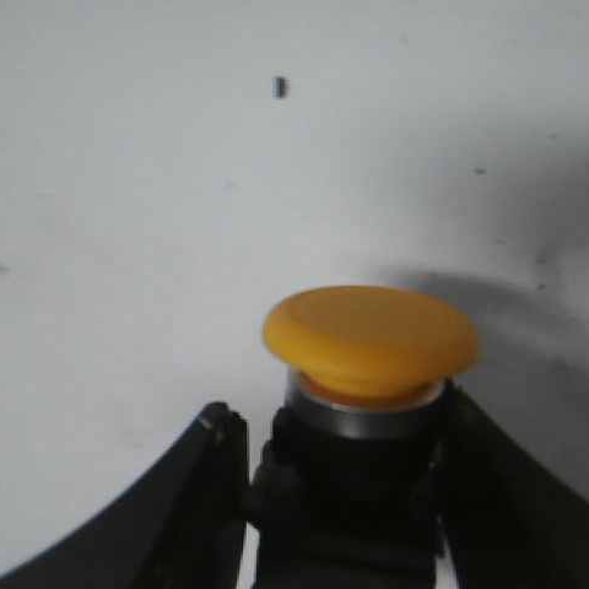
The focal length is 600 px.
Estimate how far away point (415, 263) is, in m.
0.162
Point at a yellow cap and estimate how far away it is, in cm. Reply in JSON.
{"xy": [369, 342], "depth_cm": 9.8}
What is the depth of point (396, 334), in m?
0.103
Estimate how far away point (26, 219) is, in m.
0.202
